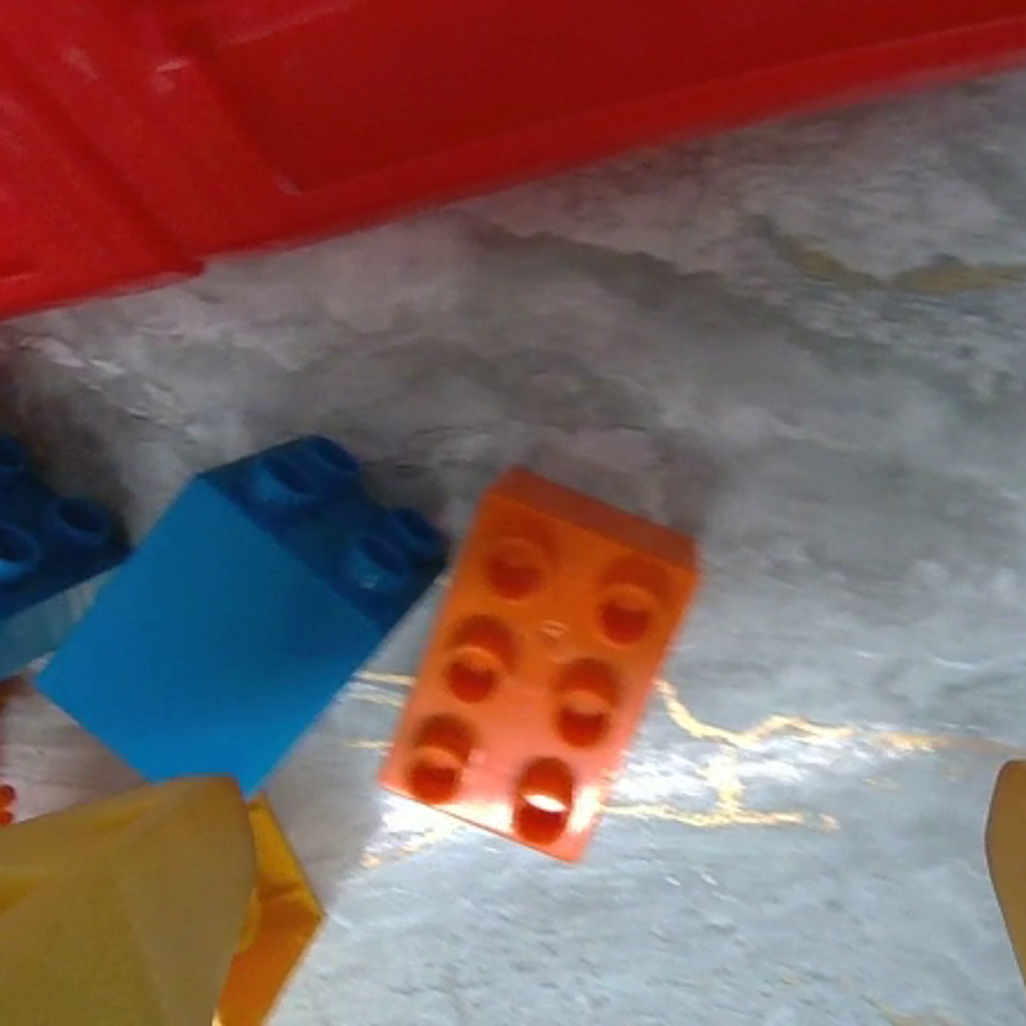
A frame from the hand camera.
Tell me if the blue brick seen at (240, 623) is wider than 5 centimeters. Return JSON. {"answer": false}
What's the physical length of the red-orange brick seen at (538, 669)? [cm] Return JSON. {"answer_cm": 4.9}
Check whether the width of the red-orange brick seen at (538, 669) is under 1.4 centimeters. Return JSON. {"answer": false}
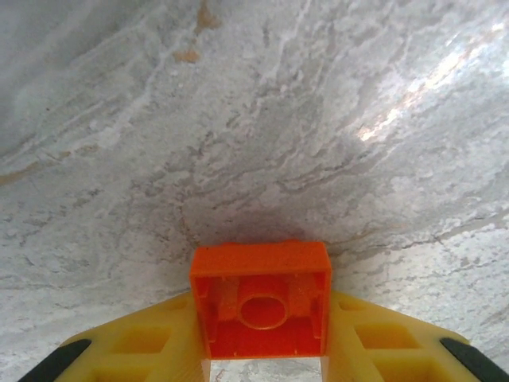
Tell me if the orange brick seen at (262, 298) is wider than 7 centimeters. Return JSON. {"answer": false}
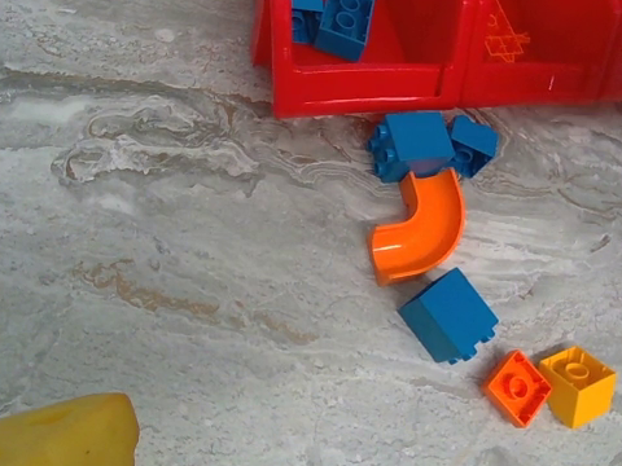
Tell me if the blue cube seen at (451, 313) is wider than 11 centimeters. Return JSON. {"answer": false}
